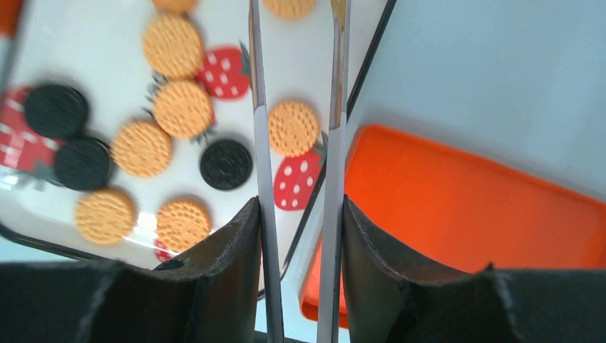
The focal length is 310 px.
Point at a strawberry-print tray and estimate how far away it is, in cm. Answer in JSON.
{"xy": [78, 35], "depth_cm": 24.8}
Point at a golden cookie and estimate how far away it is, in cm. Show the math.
Location: (293, 119)
Opposite edges: (292, 102), (296, 156)
Apparent span = √((296 − 292)² + (156 − 102)²) = 54 px
True span ≈ 4.8 cm
Depth = focal length × true span / apparent span = 310 × 4.8 / 54 = 27.6 cm
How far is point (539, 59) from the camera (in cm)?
30.1
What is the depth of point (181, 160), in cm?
27.2
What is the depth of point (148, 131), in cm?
25.6
